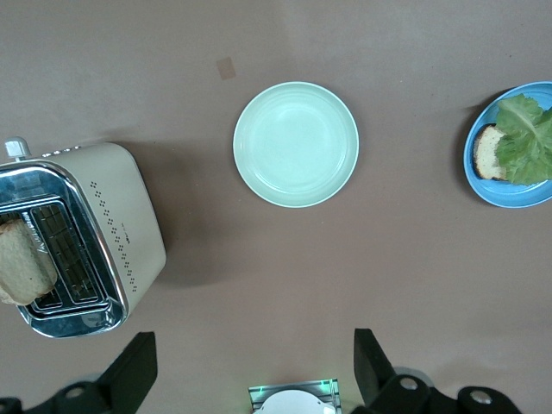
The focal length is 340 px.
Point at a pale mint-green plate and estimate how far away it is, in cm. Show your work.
Pixel: (296, 134)
Edges: (296, 82), (296, 207)
Span in pixels = 207 - 82 = 125 px
Physical span ~ 19.9 cm
Depth = focal length * physical span / span in pixels = 340 * 19.9 / 125 = 54.1 cm
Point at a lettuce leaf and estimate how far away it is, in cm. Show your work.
Pixel: (523, 150)
Edges: (523, 96), (523, 184)
Span in pixels = 184 - 96 = 88 px
Physical span ~ 13.8 cm
Depth = focal length * physical span / span in pixels = 340 * 13.8 / 88 = 53.3 cm
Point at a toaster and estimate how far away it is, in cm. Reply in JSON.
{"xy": [81, 198], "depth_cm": 40.4}
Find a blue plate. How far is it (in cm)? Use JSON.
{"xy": [506, 194], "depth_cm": 56.0}
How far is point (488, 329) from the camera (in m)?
0.664
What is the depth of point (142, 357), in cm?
13.5
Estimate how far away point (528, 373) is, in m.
0.696
